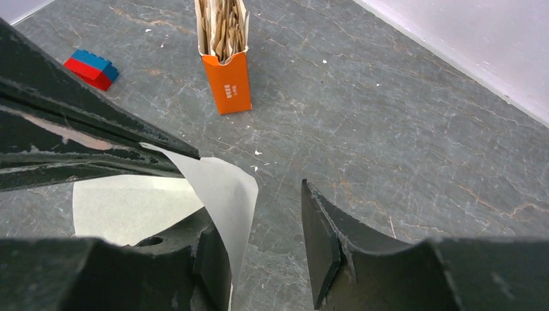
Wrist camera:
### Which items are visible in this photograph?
An orange box of thin wooden sticks, red and blue toy bricks, a white sheet resembling paper, a long dark object, black gripper fingers and a dark grey surface are visible.

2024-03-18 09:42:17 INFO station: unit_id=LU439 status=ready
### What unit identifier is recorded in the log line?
LU439

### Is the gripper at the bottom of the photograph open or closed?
The gripper is open, with a gap between its fingers.

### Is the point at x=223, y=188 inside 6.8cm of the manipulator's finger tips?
yes

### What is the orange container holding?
Thin wooden sticks are standing in the orange container.

